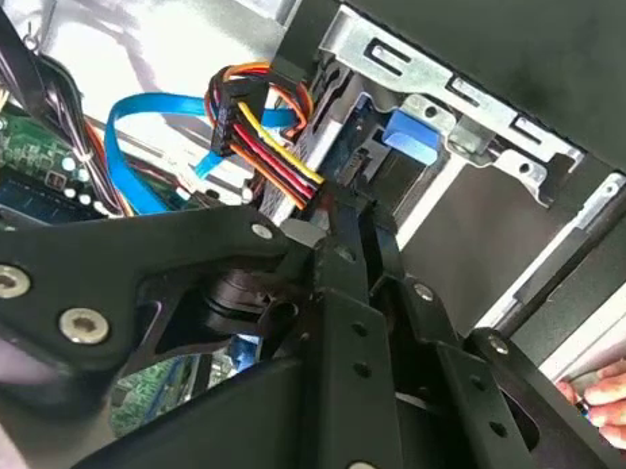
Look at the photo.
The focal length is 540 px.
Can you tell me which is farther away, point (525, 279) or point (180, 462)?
point (525, 279)
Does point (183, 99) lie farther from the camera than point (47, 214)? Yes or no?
no
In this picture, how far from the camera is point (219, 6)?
approx. 294mm
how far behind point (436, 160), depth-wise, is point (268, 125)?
approx. 52mm
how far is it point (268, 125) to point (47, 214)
approx. 169mm
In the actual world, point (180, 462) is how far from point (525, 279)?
approx. 145mm
